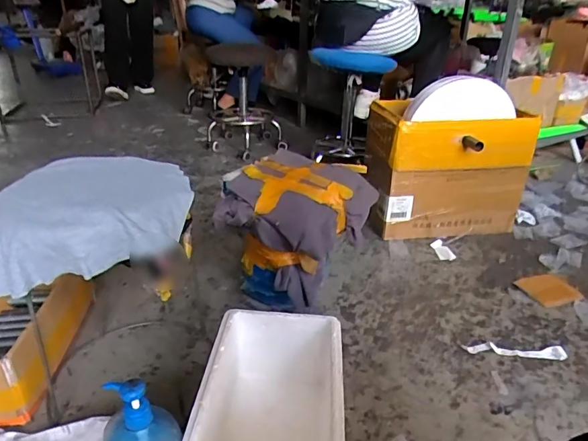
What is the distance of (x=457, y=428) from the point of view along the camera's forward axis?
2.725 ft

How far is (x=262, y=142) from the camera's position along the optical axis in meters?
2.026

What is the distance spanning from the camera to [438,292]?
3.965 feet

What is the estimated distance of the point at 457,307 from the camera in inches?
45.37

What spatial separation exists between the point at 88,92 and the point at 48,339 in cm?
181.5

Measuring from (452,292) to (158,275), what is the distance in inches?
32.98

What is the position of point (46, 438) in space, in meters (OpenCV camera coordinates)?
(-0.420, 0.369, 0.761)

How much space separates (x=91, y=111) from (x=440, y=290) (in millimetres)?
1981

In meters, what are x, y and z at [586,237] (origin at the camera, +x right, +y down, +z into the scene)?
(0.999, 0.058, 1.534)

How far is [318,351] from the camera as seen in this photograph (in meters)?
0.846

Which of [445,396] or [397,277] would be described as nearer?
[445,396]

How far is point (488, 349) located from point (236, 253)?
28.12 inches

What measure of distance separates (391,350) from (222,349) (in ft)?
1.412

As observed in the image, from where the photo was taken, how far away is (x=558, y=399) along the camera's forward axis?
2.926 ft

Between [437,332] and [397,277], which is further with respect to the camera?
[397,277]

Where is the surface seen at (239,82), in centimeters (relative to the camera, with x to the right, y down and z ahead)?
(-22.1, -56.1, 182.5)

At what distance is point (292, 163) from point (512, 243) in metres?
0.830

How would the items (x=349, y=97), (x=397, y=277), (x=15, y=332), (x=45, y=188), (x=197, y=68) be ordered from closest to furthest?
(x=45, y=188), (x=15, y=332), (x=397, y=277), (x=349, y=97), (x=197, y=68)

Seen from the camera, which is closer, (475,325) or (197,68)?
(475,325)

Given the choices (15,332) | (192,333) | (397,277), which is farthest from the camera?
(397,277)

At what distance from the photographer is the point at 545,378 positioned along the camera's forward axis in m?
0.947

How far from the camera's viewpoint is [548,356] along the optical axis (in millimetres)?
1007

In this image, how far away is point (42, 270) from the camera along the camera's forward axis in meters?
0.622
